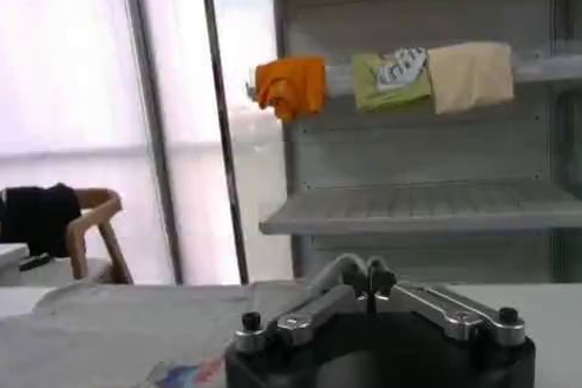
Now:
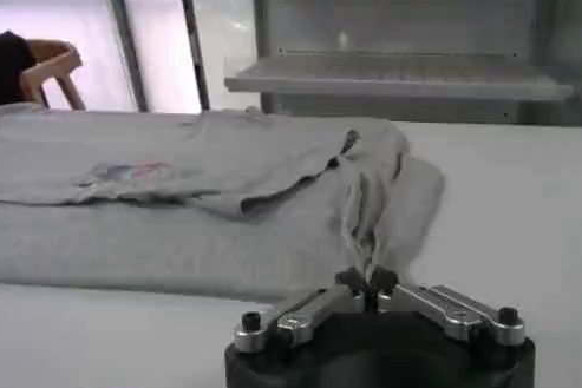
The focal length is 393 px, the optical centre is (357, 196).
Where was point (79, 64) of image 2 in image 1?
[119, 209]
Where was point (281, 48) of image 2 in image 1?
[309, 185]
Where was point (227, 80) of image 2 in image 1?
[261, 224]
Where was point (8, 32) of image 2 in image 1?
[60, 184]
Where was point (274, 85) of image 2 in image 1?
[305, 226]
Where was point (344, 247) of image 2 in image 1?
out of view
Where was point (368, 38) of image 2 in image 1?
[393, 170]
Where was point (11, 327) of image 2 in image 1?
out of view
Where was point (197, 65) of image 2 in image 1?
[234, 214]
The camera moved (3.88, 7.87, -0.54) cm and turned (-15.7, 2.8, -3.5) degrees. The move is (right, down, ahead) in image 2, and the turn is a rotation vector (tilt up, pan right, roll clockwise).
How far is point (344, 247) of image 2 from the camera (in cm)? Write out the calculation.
Same point in image 1: out of view, so can't triangulate
Depth by eye ~ 25.7 cm
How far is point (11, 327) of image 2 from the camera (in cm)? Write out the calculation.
Same point in image 1: out of view, so can't triangulate
Depth by eye ~ 20.0 cm
